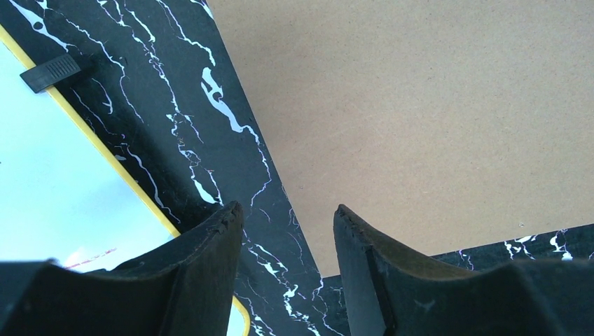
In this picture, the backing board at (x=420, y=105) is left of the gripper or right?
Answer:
Right
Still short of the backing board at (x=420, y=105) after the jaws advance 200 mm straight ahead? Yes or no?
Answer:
No
